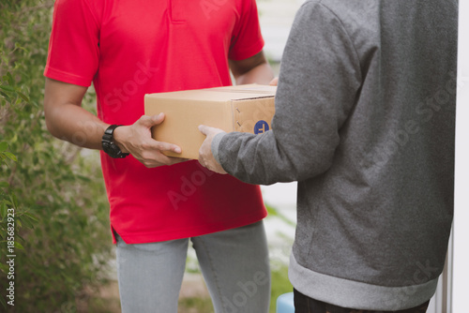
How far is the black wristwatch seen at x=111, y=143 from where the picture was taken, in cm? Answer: approx. 214 cm
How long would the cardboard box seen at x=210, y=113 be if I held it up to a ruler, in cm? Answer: approx. 30 cm
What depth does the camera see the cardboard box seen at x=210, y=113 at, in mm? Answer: approx. 1937 mm
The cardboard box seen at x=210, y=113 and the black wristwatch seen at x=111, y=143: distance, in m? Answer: approx. 0.34 m
